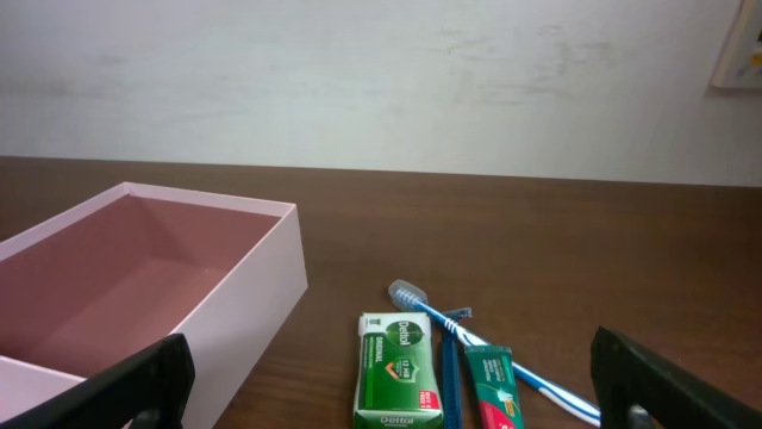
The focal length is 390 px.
Measured in the wrist cam image, the green Dettol packet at (x=398, y=403)'s vertical distance from the end effector's aim line is 133 mm down.
The gap between the jaw tips and the toothpaste tube at (x=488, y=358) is about 214 mm.
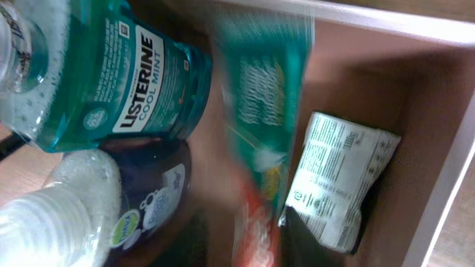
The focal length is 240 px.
Measured in the wrist cam image, the mouthwash at (x=102, y=81)'s vertical distance from the end effector's aim line is 47 mm up.
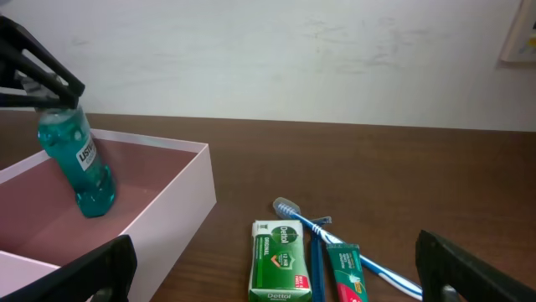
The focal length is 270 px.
Measured in the wrist cam image, the toothpaste tube at (x=343, y=252)'s vertical distance from the end effector's aim line is 141 mm down.
